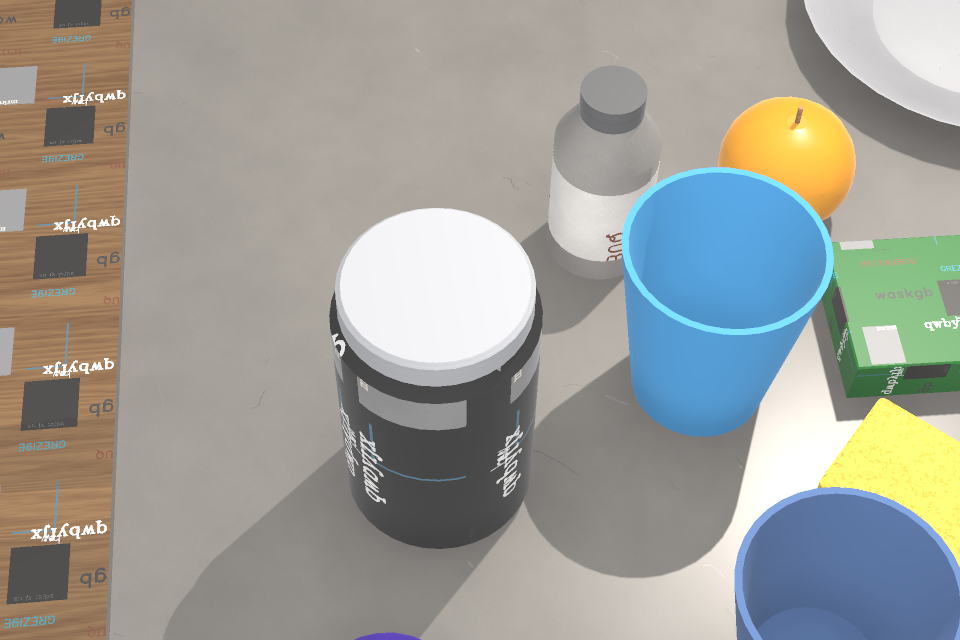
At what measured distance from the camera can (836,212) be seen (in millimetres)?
805

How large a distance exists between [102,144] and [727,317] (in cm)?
102.7

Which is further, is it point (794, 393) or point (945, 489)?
point (794, 393)

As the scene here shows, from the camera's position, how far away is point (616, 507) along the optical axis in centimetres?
70.5

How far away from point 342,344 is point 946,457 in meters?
0.270

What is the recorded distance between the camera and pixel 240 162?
0.819 meters

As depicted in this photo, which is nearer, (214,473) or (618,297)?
(214,473)

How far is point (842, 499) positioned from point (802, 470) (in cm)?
9.7

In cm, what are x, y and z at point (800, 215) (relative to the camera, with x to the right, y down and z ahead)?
(13.8, -4.5, 67.8)

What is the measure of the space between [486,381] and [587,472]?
14.1 cm

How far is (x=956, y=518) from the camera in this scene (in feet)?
2.166

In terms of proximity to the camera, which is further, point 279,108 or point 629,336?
point 279,108

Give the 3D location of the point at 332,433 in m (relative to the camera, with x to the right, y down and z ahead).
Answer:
(-0.068, 0.052, 0.726)

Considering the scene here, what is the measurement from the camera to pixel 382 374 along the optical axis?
59.0cm

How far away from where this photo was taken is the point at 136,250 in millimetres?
785

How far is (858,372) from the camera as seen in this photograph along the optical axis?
28.39 inches

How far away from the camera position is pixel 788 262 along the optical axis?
27.43 inches
